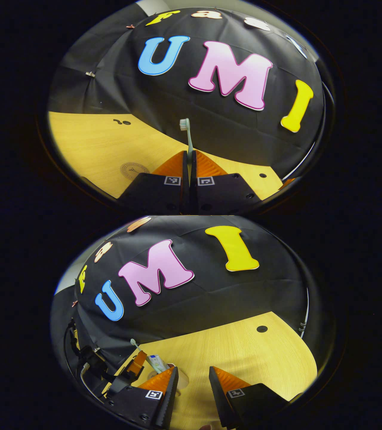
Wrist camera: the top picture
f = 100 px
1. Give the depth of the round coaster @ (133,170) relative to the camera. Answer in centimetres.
About 19.9 cm.
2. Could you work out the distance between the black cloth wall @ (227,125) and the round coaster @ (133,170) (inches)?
About 17.2 in.
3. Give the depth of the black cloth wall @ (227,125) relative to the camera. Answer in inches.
About 16.6 in.
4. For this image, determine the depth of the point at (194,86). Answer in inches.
About 16.9 in.
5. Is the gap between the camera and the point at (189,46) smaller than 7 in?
Nope.
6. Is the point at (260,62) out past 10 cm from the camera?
Yep.
